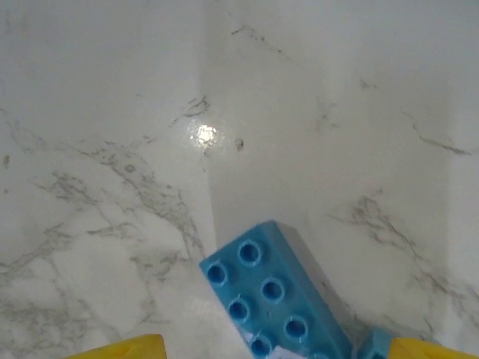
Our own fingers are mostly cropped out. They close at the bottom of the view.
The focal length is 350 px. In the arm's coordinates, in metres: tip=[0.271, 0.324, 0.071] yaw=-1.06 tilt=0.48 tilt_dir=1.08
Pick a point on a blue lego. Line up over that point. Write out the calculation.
Blue lego: pixel (294, 336)
Where the gripper would land: (306, 312)
Offset right in the picture ≈ -0.004 m
Offset up in the picture ≈ -0.008 m
Picture right, in the arm's axes = (cos(yaw), sin(yaw)) = (cos(-1.06), sin(-1.06)) = (0.489, -0.872)
Picture up, in the arm's axes = (-sin(yaw), cos(yaw)) = (0.872, 0.489)
Move = offset right × picture right + offset up × picture up = -0.004 × (0.489, -0.872) + (-0.008) × (0.872, 0.489) = (-0.009, 0.000) m
Target = tip + move = (0.271, 0.324) + (-0.009, 0.000) = (0.262, 0.324) m
Length of the move = √((-0.009)² + 0.000²) = 0.009 m
Lined up before moving (within 0.02 m)? 0.009 < 0.02, so yes
